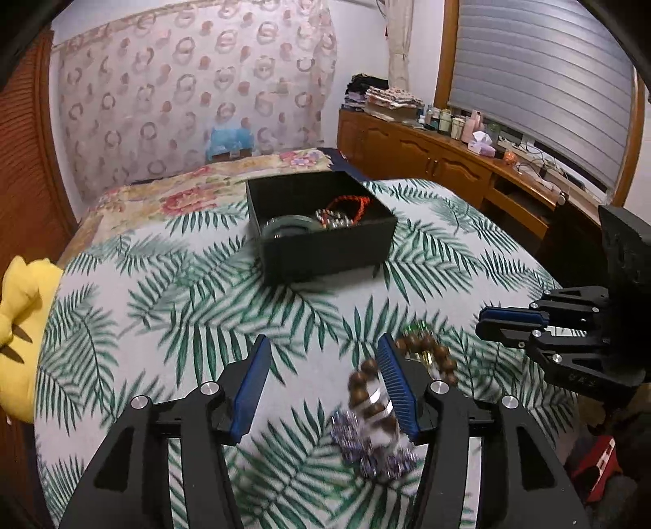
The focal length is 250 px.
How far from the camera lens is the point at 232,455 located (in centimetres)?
12.3

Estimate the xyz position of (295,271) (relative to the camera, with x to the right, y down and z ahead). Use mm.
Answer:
(-27, -5, 224)

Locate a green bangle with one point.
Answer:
[287, 226]

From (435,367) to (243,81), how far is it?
7.030ft

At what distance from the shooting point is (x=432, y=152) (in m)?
1.26

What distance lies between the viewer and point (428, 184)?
451mm

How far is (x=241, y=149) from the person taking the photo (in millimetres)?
1660

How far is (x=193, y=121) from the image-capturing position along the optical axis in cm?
146.1

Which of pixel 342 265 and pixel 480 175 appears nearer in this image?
pixel 342 265

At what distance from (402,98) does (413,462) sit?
1.92 meters

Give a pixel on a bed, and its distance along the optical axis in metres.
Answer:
(183, 191), 0.999 metres

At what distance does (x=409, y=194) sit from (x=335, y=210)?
6.35 inches

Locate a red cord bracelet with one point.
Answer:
(354, 204)

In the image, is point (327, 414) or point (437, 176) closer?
point (327, 414)

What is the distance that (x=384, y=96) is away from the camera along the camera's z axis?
1.41 metres

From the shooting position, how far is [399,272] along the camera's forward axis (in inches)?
10.13

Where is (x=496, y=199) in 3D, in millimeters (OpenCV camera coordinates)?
(853, -389, 992)

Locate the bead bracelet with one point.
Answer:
(423,350)

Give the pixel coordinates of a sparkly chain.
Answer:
[366,448]

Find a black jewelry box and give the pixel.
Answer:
(322, 228)

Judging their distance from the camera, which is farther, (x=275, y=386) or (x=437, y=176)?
(x=437, y=176)

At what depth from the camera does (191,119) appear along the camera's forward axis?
1436mm

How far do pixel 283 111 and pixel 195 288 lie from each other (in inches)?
80.43
